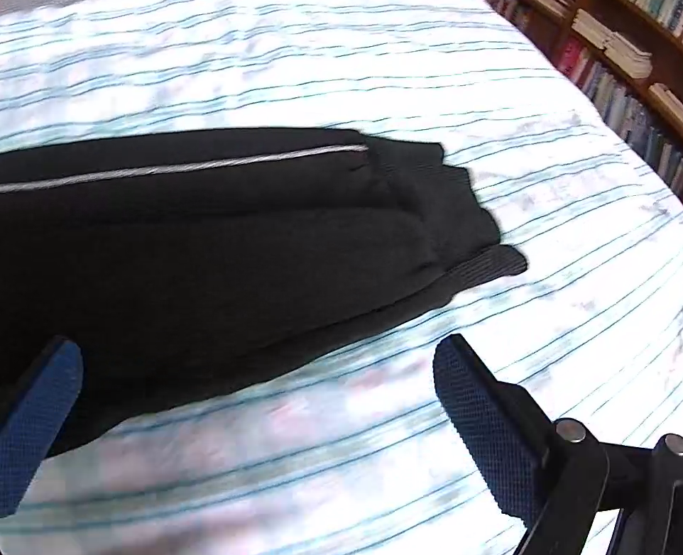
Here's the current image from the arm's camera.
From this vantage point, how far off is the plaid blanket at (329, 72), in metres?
Maybe 0.27m.
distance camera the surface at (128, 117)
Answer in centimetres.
About 21cm from the camera.
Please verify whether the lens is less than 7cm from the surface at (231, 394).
no
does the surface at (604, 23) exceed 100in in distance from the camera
no
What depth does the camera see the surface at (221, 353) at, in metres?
It's roughly 0.15m from the lens.
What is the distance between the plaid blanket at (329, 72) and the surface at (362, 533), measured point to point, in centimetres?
About 26cm.
